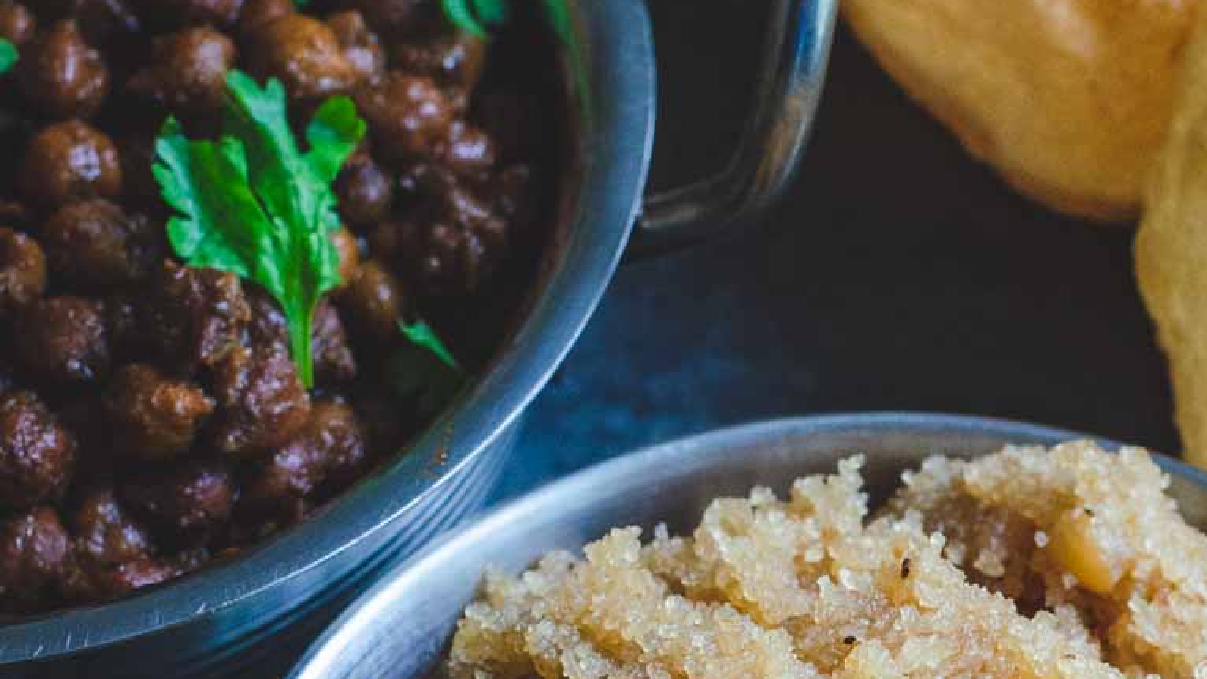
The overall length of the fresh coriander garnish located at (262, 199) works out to 3.0 centimeters.
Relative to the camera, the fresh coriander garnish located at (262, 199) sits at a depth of 34.4 centimeters.
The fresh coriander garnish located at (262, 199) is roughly 2.0 centimeters across.
